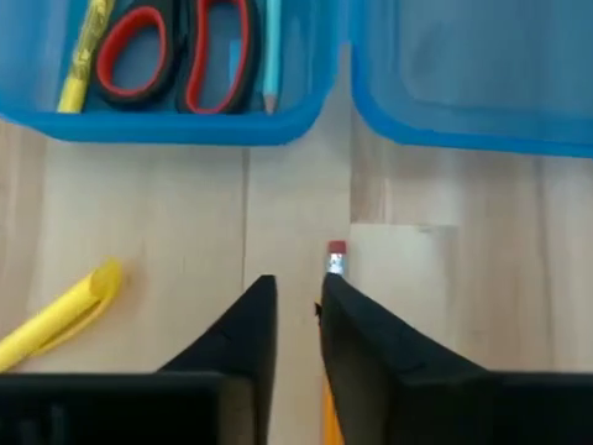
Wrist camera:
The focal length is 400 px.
Is the arm lined up on the thin teal pen at (276, 51), give or take 2.9 centimeters? Answer in JSON.
Answer:
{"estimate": false}
Is the arm lined up on the red eraser at (336, 246), give or take 3.8 centimeters? Answer in JSON.
Answer:
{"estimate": true}
How far in the gripper's pointing direction does the yellow marker at (89, 41) lie beyond the fingertips? I need it in centimeters. Answer in JSON.
Answer:
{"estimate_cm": 10.0}
Which direction, up or down in its own view, must the hand go to point right at the yellow marker at (89, 41)? Answer in JSON.
Answer:
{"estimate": "up"}
left or right to line up w/ the yellow marker at (89, 41)? Answer in JSON.
Answer:
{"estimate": "left"}
What's the forward offset of the thin teal pen at (276, 51) from the fingertips along the tool axis? I need it in centimeters. Answer in JSON.
Answer:
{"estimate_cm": 9.3}
